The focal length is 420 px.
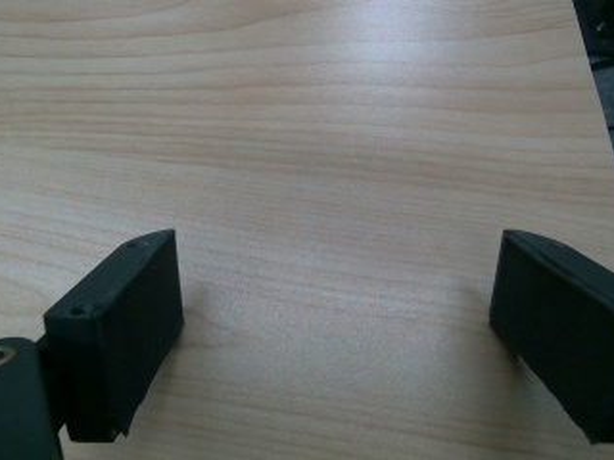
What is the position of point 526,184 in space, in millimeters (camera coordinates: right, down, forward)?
(65, -13, 123)

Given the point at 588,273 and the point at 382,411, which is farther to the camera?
the point at 382,411

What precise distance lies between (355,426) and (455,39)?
13.7 centimetres

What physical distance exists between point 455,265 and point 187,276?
7.1 cm

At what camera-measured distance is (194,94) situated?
0.458 ft

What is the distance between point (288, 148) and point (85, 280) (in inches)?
3.02

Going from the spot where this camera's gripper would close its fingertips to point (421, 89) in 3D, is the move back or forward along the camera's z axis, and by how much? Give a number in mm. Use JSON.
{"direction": "forward", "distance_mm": 29}

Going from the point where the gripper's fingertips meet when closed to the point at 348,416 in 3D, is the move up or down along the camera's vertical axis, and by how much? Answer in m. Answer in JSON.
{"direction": "down", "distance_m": 0.035}

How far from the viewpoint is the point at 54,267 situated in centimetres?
10.9

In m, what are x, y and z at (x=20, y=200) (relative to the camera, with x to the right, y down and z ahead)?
(-0.083, -0.009, 0.119)

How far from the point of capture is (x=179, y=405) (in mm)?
94

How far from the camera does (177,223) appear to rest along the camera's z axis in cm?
11.6

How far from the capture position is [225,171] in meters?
0.124

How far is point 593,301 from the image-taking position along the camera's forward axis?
0.064 m

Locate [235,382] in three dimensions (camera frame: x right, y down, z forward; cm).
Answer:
(-1.7, 3.5, 9.6)

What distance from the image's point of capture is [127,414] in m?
0.067

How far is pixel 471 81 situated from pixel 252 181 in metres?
0.084

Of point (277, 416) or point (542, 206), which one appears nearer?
point (277, 416)

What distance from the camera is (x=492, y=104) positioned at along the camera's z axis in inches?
5.46

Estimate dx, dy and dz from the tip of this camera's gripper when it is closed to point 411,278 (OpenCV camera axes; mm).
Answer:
(20, 6, -4)

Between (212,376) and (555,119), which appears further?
(555,119)

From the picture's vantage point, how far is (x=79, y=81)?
14.2 cm

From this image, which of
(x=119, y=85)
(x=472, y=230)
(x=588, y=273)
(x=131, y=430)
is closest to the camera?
(x=588, y=273)

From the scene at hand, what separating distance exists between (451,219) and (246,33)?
4.00 inches

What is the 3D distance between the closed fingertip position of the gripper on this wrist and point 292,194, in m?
0.022

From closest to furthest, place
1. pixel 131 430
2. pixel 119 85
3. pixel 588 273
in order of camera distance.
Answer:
pixel 588 273 → pixel 131 430 → pixel 119 85
